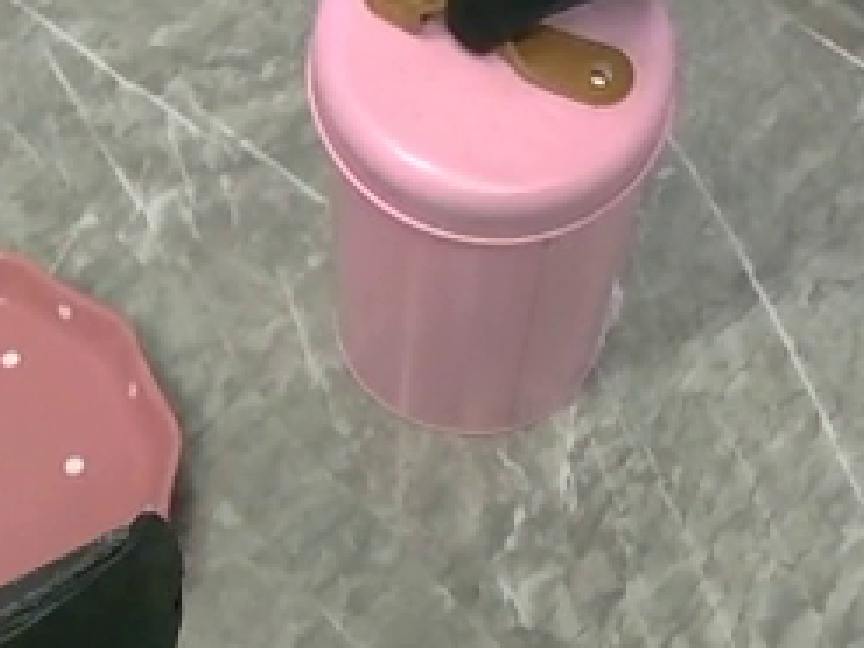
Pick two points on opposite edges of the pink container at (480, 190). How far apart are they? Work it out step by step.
Real size ≈ 10.2 cm
Edges: (318, 127), (635, 227)
Apparent size = sqrt((635 - 318)^2 + (227 - 127)^2) = 332 px
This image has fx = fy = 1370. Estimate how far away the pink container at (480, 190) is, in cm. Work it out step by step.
Depth = focal length * real size / apparent size = 1370 * 10.2 / 332 = 42.1 cm
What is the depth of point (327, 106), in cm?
39.2
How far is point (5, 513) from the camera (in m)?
0.475
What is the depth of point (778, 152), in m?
0.614
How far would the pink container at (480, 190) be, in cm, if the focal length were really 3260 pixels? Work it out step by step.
Depth = focal length * real size / apparent size = 3260 * 10.2 / 332 = 100.2 cm
